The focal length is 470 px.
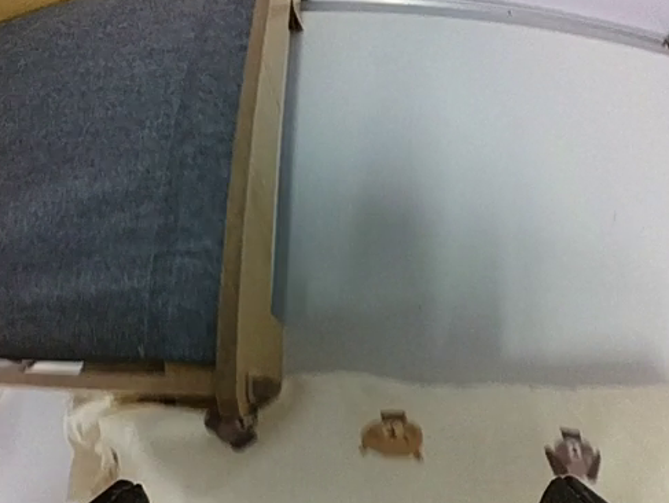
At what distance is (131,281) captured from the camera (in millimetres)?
249

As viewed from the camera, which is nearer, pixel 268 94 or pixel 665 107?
pixel 268 94

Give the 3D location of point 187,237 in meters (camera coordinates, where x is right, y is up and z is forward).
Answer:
(-0.081, 0.008, 0.251)

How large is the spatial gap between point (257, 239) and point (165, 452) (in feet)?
0.37

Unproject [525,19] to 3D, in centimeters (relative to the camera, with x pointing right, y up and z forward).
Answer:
(18.6, 23.1, 40.3)

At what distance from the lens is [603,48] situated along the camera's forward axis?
0.38 meters

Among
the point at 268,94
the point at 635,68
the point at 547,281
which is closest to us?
the point at 268,94

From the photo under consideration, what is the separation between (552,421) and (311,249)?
19.5cm

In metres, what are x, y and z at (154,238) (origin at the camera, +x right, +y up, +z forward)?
(-0.102, 0.008, 0.256)

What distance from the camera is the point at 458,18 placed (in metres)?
0.40

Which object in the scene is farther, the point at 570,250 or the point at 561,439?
the point at 570,250

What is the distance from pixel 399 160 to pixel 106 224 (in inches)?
8.29

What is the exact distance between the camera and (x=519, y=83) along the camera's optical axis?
14.49 inches

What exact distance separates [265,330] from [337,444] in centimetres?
7.3

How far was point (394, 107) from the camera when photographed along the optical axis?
36.5 centimetres

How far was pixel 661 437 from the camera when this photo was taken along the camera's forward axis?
7.69 inches

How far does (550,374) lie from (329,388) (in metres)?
0.17

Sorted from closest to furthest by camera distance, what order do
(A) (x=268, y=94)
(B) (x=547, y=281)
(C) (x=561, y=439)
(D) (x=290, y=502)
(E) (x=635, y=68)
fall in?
(D) (x=290, y=502) → (C) (x=561, y=439) → (A) (x=268, y=94) → (B) (x=547, y=281) → (E) (x=635, y=68)

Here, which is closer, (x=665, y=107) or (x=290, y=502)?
(x=290, y=502)

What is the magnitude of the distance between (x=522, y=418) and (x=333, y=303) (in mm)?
152

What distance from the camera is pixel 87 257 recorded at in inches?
10.19

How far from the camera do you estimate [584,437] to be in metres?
0.19

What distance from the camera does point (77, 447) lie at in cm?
24.9
